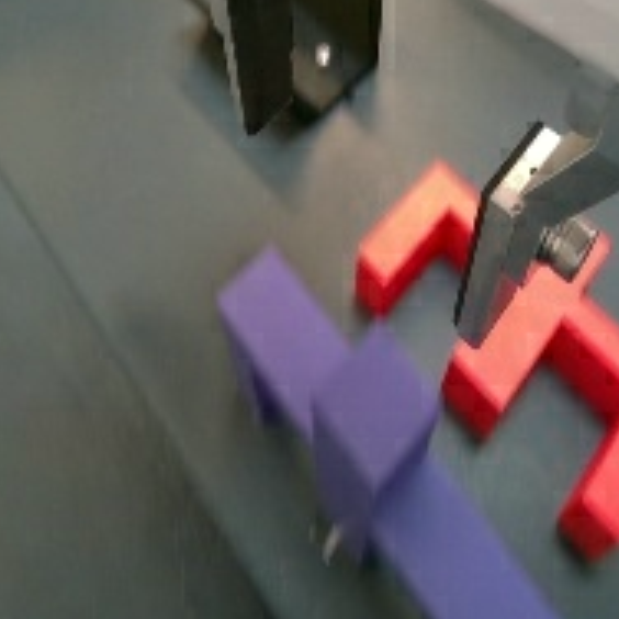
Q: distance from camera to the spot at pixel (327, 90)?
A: Close to 13.8in.
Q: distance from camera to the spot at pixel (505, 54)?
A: Close to 14.6in.
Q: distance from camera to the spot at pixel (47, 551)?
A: Close to 7.4in.
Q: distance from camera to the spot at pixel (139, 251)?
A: Close to 12.3in.
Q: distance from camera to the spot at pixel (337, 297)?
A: Close to 11.6in.
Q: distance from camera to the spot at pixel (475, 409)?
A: Close to 9.9in.
